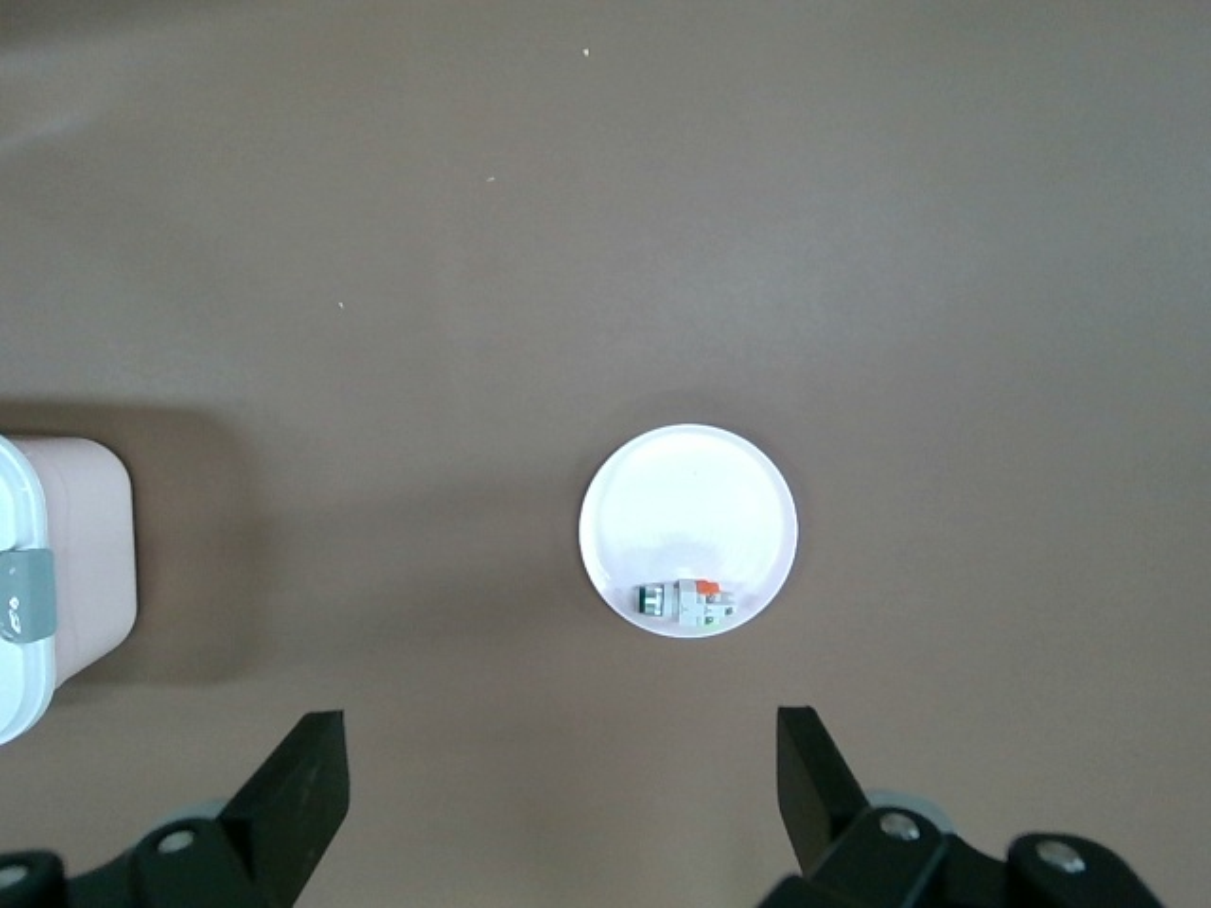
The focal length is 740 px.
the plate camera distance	63.3 centimeters.
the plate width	18.6 centimeters.
